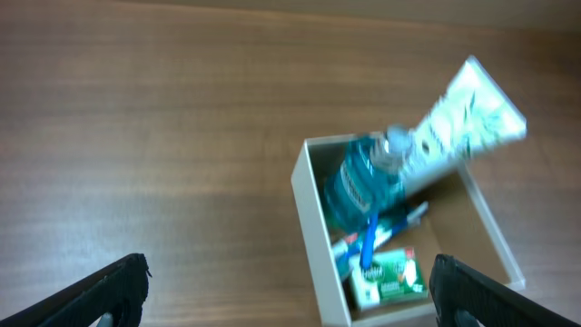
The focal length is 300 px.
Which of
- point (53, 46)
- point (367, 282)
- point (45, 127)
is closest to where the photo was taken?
point (367, 282)

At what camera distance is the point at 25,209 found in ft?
1.13

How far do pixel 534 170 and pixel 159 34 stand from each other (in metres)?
0.67

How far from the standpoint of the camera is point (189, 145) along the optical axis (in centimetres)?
41.3

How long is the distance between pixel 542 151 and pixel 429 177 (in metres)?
0.33

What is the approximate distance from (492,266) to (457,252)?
2.06 inches

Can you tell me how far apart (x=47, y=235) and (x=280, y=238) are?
0.883 feet

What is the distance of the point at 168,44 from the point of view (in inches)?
19.54

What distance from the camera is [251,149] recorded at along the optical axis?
0.42 meters

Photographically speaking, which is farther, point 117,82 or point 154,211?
point 117,82

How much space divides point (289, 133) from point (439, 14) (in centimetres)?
44.3

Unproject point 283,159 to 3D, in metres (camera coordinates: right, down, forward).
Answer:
(-0.011, -0.007, 0.424)

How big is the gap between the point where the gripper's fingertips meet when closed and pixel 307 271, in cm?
28.0

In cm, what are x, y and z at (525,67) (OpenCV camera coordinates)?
(48.6, -20.1, 60.5)

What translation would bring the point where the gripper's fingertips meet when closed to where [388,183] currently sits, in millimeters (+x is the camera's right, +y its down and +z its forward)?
(90, -17, 176)

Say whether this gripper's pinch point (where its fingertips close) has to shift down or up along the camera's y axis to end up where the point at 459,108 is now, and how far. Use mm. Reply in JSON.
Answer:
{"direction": "up", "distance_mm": 85}

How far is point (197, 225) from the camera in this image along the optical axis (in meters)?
0.36

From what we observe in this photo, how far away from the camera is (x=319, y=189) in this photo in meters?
0.41

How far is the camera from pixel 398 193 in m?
0.28

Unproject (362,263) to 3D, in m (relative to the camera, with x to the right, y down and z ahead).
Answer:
(0.083, 0.115, 0.342)

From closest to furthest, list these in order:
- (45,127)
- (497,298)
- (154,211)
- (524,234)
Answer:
(497,298)
(154,211)
(45,127)
(524,234)

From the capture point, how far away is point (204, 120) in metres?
0.44

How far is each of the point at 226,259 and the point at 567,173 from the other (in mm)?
565

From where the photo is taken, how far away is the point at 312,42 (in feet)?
1.80

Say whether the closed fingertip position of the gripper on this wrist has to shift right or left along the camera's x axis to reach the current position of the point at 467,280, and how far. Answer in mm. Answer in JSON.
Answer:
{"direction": "right", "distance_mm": 47}

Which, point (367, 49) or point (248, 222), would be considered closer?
point (248, 222)

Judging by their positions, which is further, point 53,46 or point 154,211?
point 53,46
